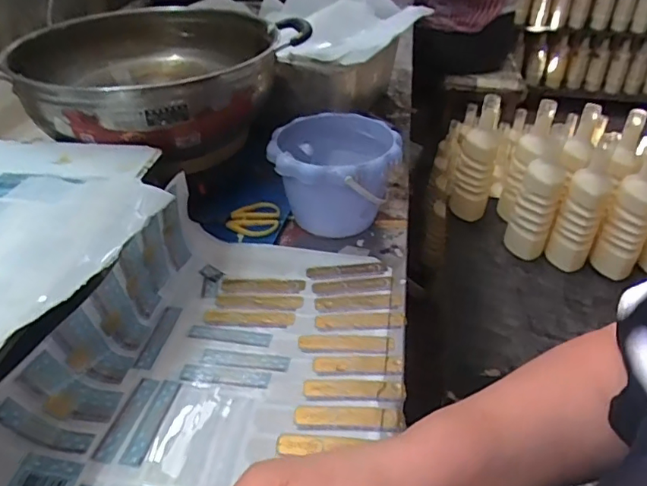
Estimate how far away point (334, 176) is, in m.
0.591
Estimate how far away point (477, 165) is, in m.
1.055
